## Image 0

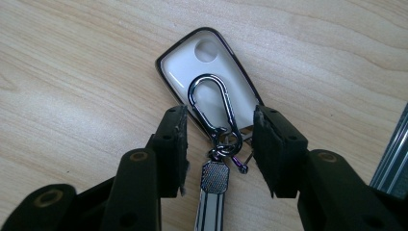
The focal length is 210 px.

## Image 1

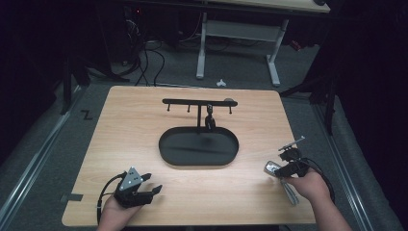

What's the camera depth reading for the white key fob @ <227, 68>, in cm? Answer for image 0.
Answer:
11.3
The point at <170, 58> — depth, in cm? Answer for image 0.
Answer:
11.3
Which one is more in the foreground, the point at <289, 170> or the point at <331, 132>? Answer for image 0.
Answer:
point at <289, 170>
